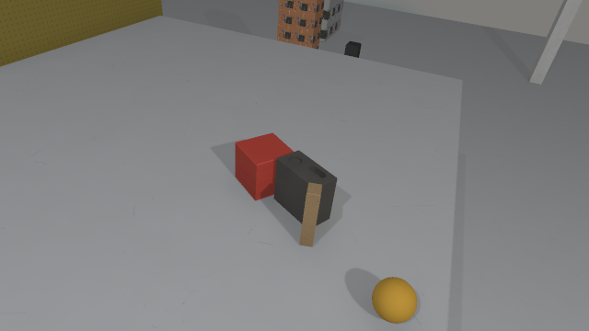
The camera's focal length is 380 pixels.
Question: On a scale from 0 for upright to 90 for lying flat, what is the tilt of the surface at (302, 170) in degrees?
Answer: 89

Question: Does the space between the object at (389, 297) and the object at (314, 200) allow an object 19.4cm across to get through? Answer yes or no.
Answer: No.

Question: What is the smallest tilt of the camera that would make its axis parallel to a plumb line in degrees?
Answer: 55

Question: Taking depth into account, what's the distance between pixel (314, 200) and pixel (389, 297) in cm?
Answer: 12.1

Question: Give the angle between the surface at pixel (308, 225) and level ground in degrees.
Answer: 90

